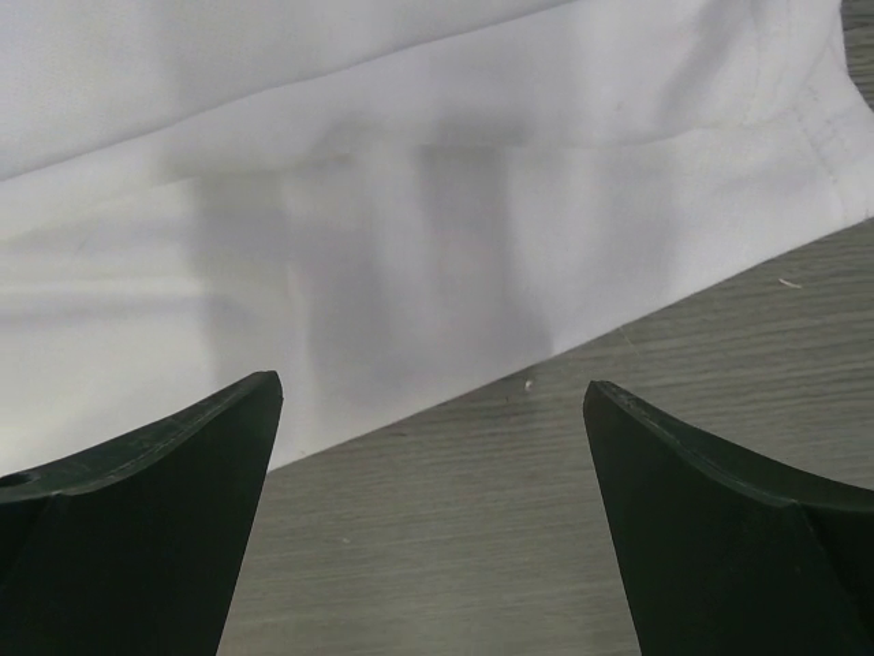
Input: Exercise: find the lateral displacement from the fingertips to the white cloth located at (x=384, y=201). I need it in m.
Output: left 0.015 m
Input: Give the along-axis distance from the fingertip plane to the white cloth located at (x=384, y=201).
a: 0.034 m
b: 0.021 m
c: 0.012 m
d: 0.056 m
Output: d: 0.056 m
